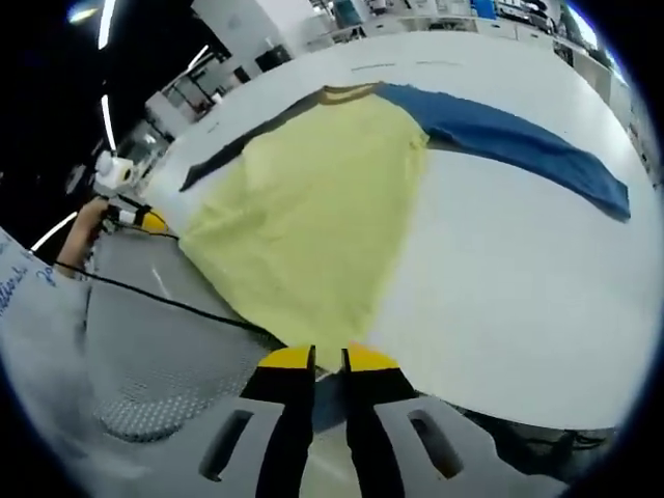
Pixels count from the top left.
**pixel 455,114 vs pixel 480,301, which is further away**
pixel 455,114

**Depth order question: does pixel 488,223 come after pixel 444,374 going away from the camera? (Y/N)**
Y

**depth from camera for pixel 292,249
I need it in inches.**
8.6

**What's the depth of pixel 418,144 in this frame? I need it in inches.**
8.2

